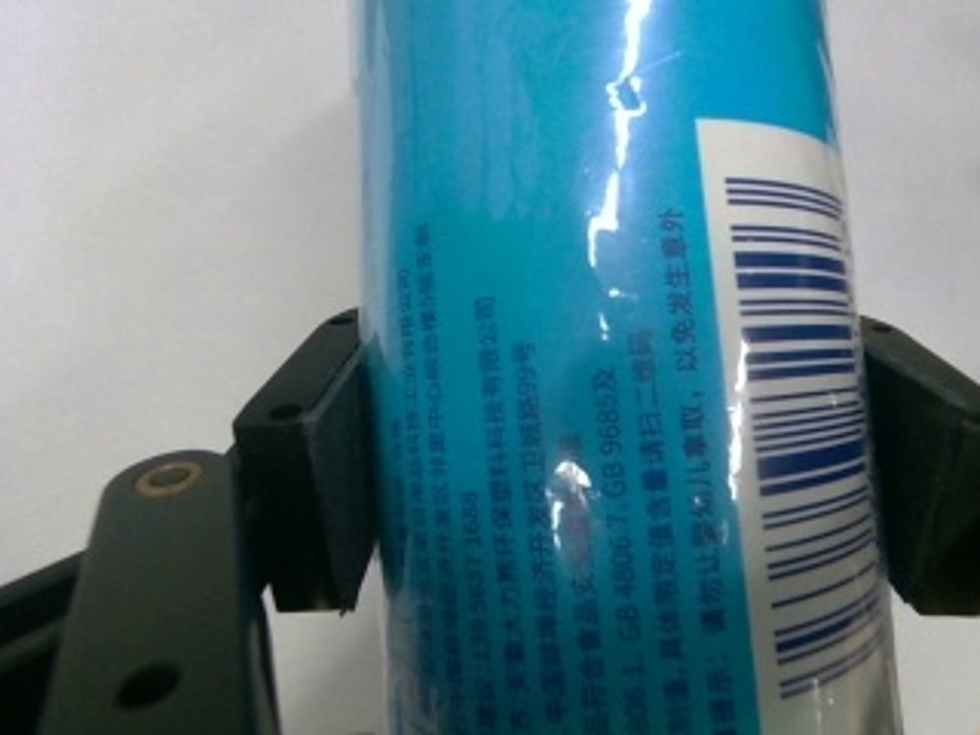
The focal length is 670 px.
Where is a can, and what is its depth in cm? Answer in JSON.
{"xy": [601, 369], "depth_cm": 6.7}
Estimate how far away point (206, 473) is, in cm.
7.3
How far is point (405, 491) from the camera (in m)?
0.076
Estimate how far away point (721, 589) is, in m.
0.066
